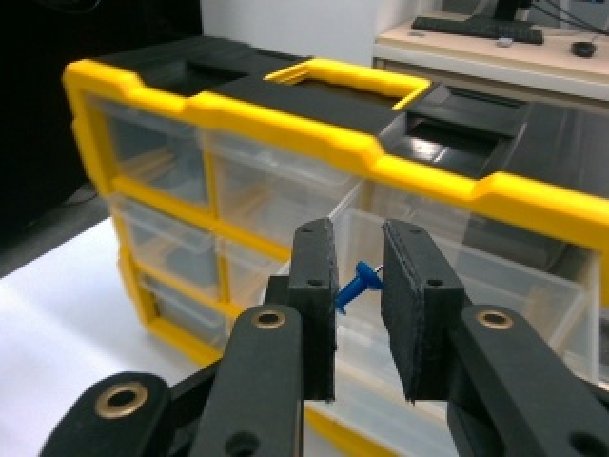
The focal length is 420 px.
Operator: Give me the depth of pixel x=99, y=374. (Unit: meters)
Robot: About 0.462 m
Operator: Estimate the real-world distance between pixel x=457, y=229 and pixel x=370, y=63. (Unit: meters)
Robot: About 1.287 m
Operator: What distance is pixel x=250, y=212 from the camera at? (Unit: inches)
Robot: About 12.0 in
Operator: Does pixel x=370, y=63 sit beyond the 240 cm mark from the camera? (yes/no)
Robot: No
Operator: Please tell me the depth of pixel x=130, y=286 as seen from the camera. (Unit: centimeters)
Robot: About 45.9 cm
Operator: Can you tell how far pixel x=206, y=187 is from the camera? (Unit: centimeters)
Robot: About 32.0 cm
